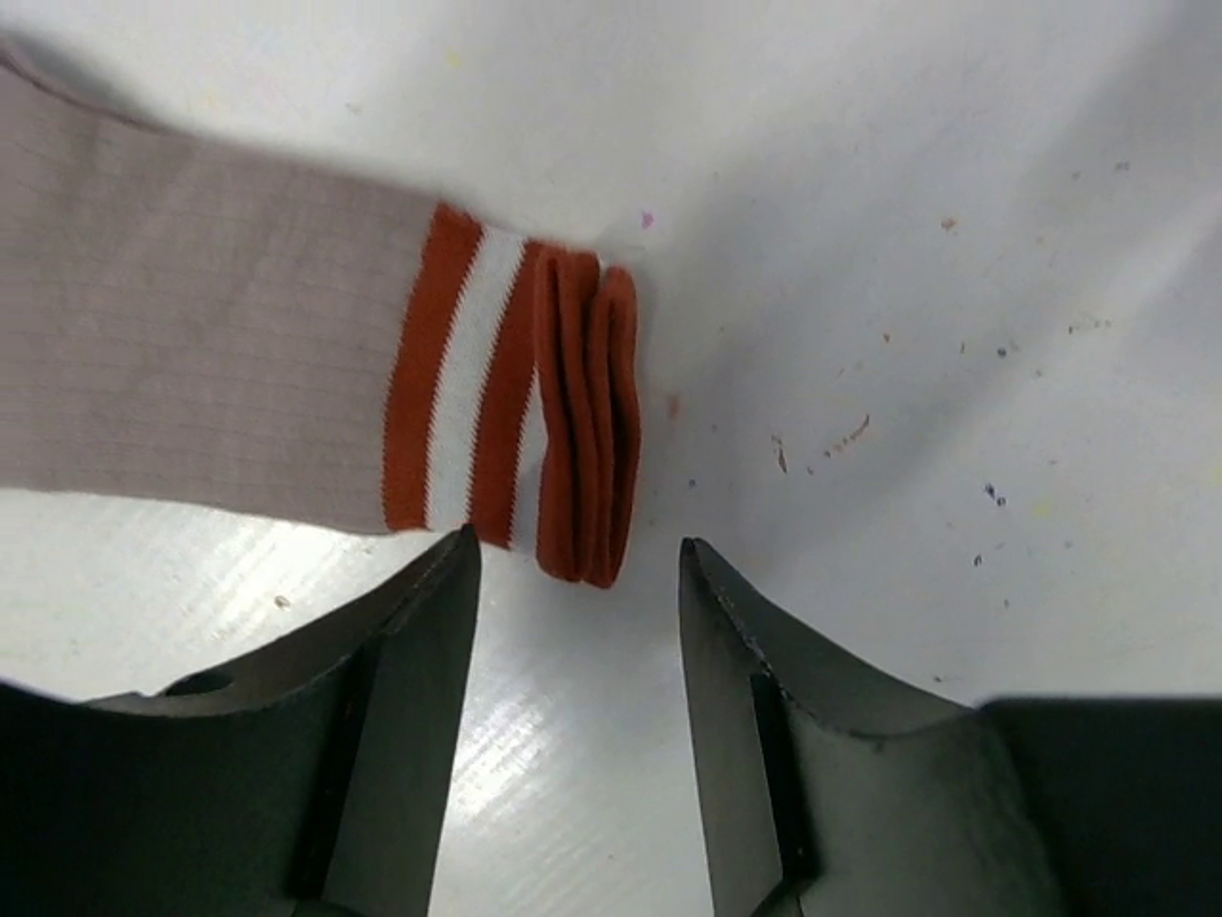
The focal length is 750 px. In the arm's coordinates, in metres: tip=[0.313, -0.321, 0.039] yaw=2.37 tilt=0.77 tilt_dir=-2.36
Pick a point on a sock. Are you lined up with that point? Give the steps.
Sock: pixel (243, 333)
Where the gripper would land if lowered straight down: (580, 537)
Offset right in the picture ≈ -0.077 m
Offset up in the picture ≈ 0.043 m
Picture right, in the arm's axes = (cos(yaw), sin(yaw)) = (cos(2.37), sin(2.37)) = (-0.717, 0.697)
Picture up, in the arm's axes = (-sin(yaw), cos(yaw)) = (-0.697, -0.717)
Move = offset right · picture right + offset up · picture up = -0.077 · (-0.717, 0.697) + 0.043 · (-0.697, -0.717) = (0.025, -0.084) m
New position = tip + move = (0.313, -0.321) + (0.025, -0.084) = (0.338, -0.405) m
Length of the move = √(0.025² + (-0.084)²) = 0.088 m
Lined up (within 0.02 m)? 0.088 ≥ 0.02, so no
